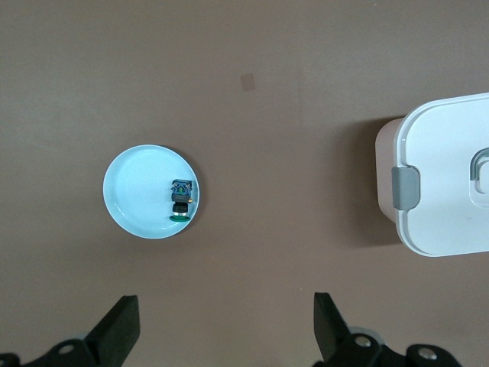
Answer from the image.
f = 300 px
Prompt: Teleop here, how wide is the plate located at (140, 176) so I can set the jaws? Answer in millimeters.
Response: Side to side, the width of the plate located at (140, 176) is about 185mm.

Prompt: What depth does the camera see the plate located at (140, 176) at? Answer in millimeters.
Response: The z-distance from the camera to the plate located at (140, 176) is 578mm.

